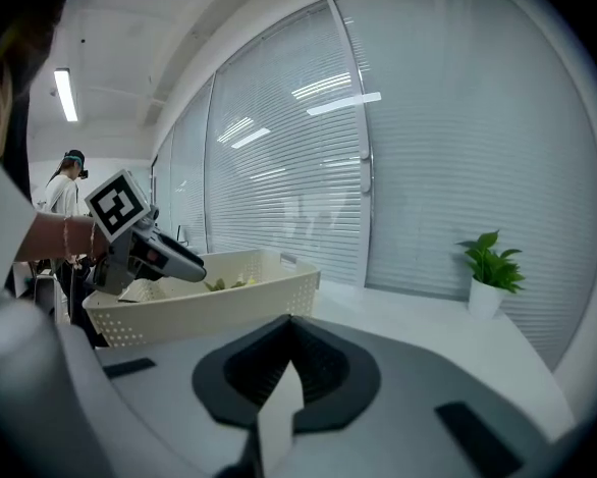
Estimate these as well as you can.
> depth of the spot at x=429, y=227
Estimated at 38.0 cm.
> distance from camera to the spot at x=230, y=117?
Around 78.0 cm.
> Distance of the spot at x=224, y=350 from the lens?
It's roughly 5.9 cm from the lens.
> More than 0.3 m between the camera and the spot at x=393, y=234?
Yes
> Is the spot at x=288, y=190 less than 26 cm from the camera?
No
